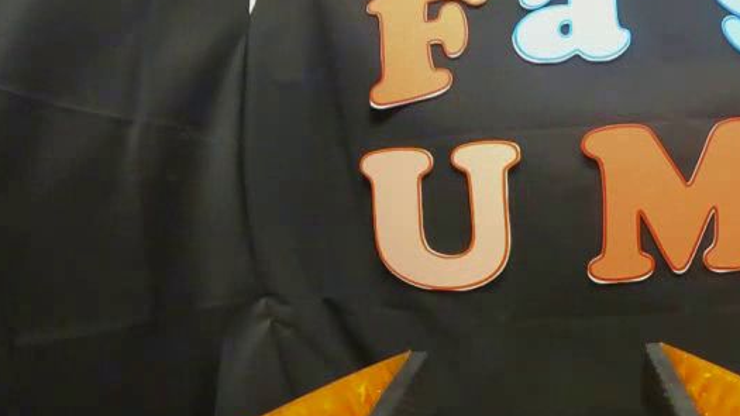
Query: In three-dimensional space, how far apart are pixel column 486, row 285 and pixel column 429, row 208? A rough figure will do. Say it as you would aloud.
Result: Seven inches.
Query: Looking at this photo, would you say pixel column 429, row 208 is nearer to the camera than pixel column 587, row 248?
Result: No.
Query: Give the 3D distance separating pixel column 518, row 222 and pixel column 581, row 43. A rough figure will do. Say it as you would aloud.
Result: Fifteen inches.
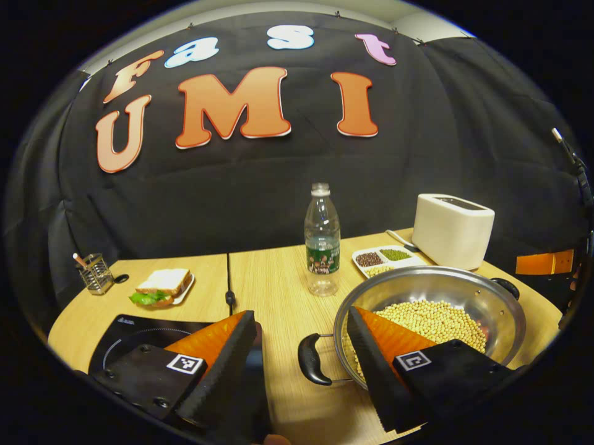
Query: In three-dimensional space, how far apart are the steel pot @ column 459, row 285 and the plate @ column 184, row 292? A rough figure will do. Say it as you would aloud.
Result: Twenty inches.
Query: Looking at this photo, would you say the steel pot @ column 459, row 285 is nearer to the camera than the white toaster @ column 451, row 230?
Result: Yes.
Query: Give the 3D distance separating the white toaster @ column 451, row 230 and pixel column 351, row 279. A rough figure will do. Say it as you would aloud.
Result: Nine inches.
